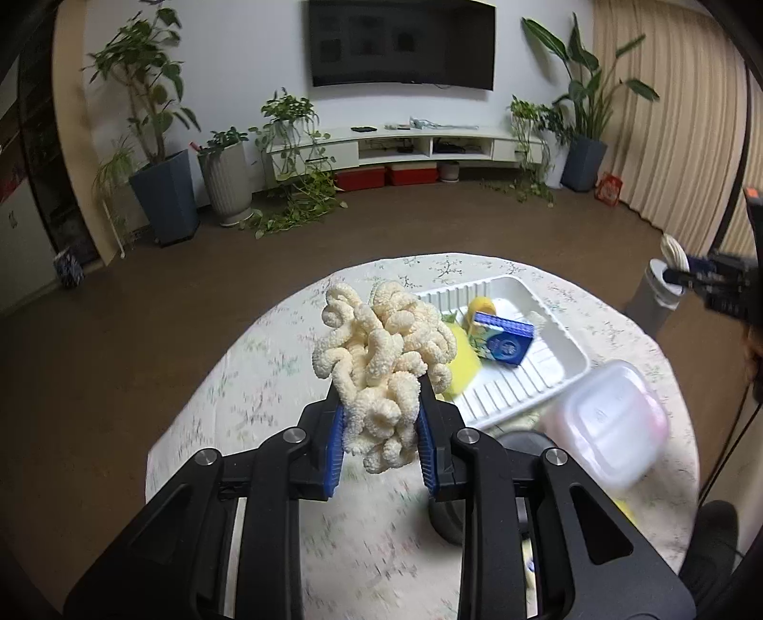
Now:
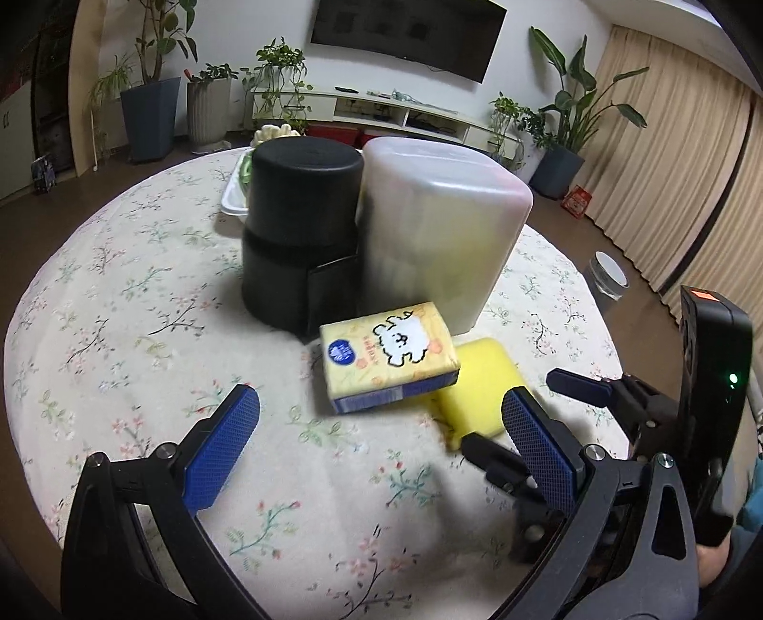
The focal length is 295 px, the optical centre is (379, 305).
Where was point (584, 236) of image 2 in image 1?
[622, 225]
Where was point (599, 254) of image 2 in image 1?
[652, 263]
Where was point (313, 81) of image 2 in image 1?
[328, 128]
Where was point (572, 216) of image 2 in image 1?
[607, 206]
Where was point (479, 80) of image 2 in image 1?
[490, 87]
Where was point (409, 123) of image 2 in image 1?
[435, 150]
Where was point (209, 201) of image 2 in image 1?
hidden
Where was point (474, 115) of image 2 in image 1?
[493, 124]
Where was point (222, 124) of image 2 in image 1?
[246, 191]
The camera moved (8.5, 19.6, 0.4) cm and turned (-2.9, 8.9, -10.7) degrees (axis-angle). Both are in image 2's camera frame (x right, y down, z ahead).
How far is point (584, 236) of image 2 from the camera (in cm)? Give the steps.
Same point in image 1: (622, 225)
Lens distortion: too large to triangulate
Depth by eye ≈ 194.5 cm
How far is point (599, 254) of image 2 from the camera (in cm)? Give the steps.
Same point in image 1: (652, 263)
Lens distortion: too large to triangulate
Depth by eye ≈ 95.7 cm
